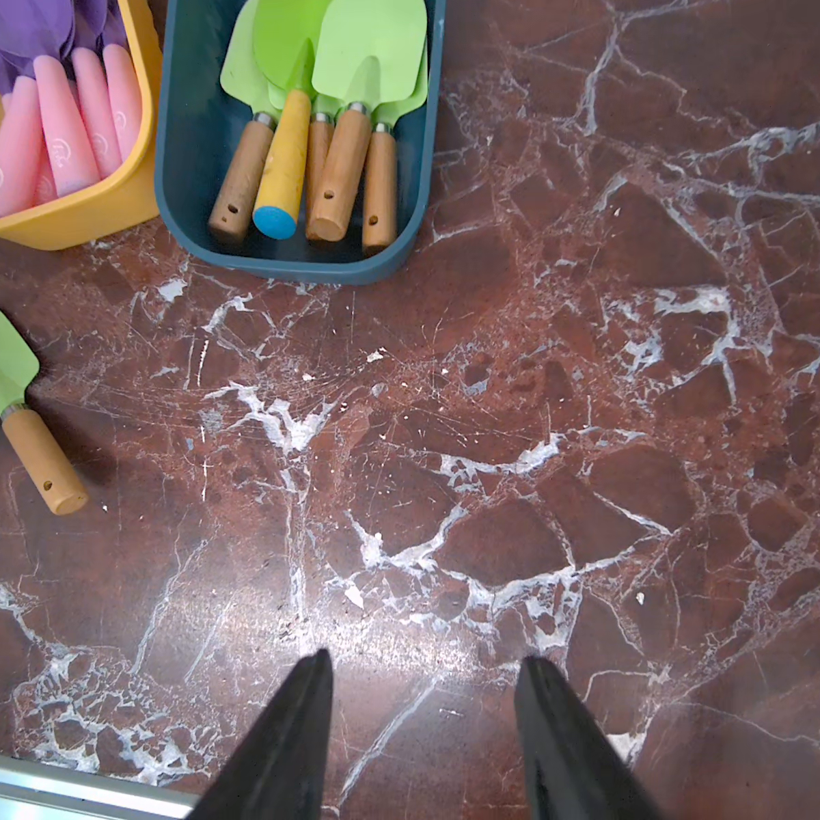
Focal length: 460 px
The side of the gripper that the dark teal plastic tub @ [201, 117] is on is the left.
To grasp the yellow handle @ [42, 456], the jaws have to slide left.
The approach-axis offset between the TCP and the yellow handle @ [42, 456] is 20.5cm.
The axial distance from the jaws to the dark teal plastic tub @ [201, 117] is 29.5cm.
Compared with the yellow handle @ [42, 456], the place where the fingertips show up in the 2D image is lower.
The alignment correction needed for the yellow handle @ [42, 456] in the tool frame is 26.1cm to the left and 7.8cm down.
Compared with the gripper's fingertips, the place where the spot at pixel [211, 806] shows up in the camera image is lower.
